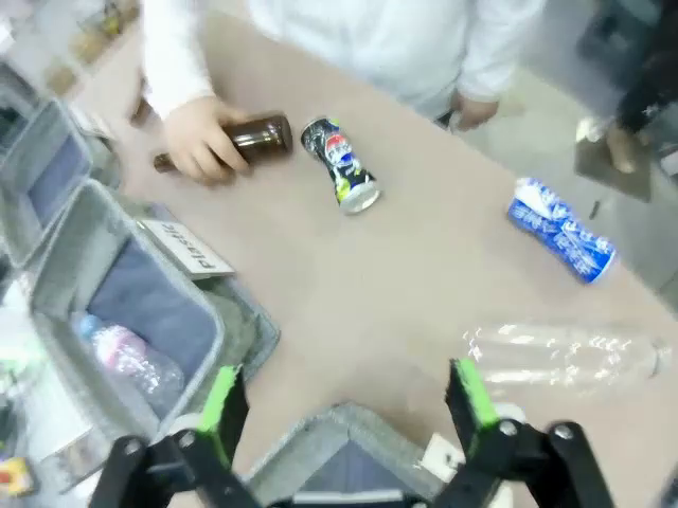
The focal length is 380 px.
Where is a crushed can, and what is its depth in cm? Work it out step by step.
Position in the image: (339, 163)
Edges: (313, 120), (367, 208)
Size in pixels = √((367 - 313)² + (208 - 120)²) = 103 px
True size ≈ 12.0 cm
Distance = focal length · true size / size in pixels = 380 · 12.0 / 103 = 44.3 cm
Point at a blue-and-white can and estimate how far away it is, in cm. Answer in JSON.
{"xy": [561, 241], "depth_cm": 34.9}
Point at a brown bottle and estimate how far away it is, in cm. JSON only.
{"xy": [260, 137], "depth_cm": 43.5}
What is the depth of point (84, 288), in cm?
46.8
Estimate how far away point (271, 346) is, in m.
0.406
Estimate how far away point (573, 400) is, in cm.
33.4
